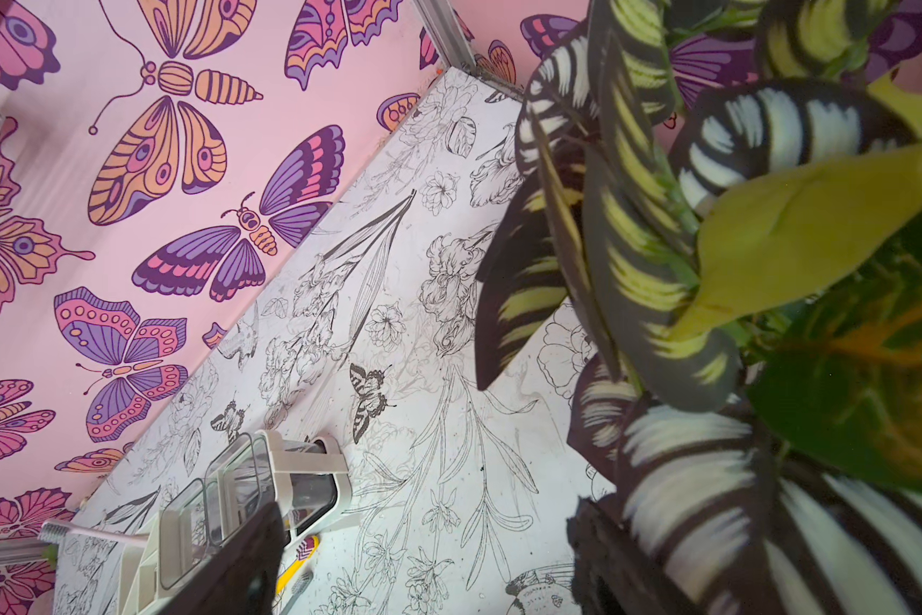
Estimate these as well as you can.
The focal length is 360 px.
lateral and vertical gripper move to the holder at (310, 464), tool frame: Left 0.122 meters / down 0.208 meters
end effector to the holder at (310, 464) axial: 0.209 meters
